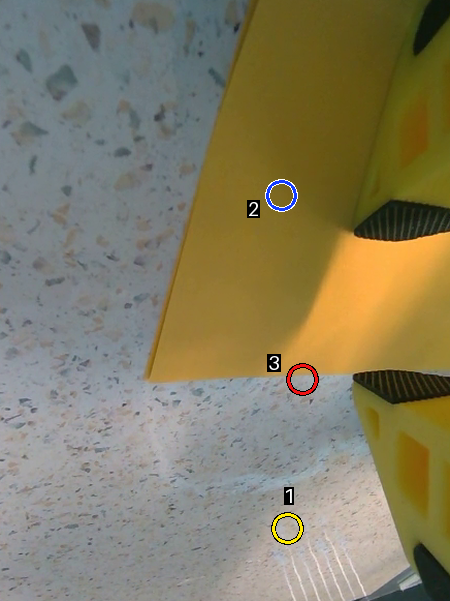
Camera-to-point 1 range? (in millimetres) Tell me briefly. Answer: The depth of point 1 is 231 millimetres.
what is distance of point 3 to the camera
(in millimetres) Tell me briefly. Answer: Point 3 sits 128 millimetres from the camera.
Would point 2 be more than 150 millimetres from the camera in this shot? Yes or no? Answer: No.
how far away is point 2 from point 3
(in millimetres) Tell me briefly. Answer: The distance separating point 3 and point 2 is roughly 68 millimetres.
